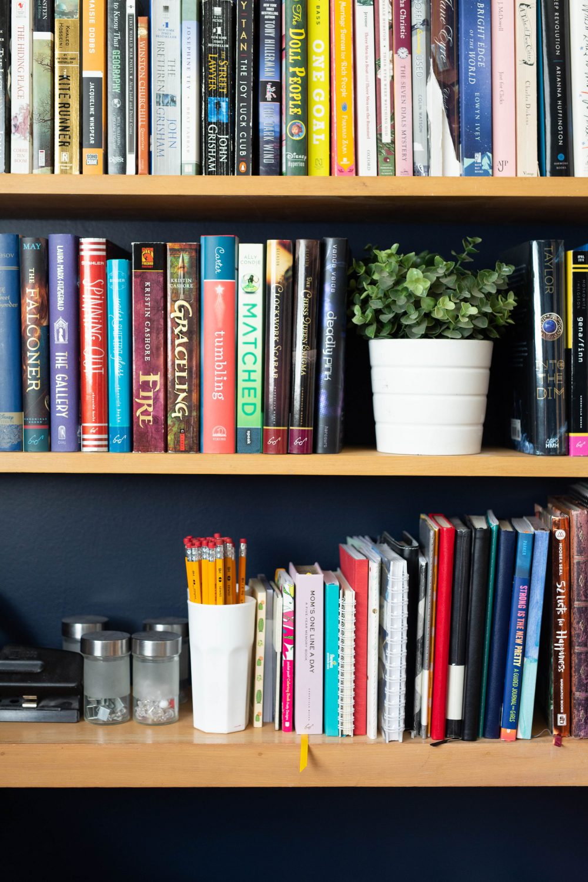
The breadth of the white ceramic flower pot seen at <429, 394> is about 0.14 m.
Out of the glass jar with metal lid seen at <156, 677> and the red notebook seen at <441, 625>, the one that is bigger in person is the red notebook.
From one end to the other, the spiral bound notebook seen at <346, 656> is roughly 0.16 m.
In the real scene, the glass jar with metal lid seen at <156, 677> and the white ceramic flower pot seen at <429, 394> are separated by 0.39 m, point to point.
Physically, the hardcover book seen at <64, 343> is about 0.21 m in length.
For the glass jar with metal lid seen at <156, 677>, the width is 0.05 m.
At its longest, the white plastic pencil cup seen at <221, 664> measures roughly 0.12 m.
